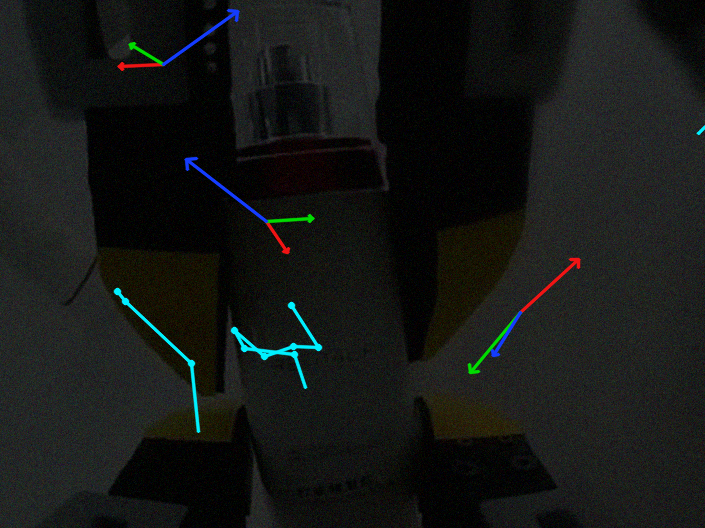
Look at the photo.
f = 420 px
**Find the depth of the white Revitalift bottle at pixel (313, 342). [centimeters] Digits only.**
8.7

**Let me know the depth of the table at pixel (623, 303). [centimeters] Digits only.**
14.8

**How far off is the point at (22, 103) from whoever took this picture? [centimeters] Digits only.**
182.3

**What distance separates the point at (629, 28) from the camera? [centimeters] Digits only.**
25.4

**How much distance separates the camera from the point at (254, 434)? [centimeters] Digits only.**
9.4

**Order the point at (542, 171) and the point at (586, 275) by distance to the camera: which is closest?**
point at (586, 275)

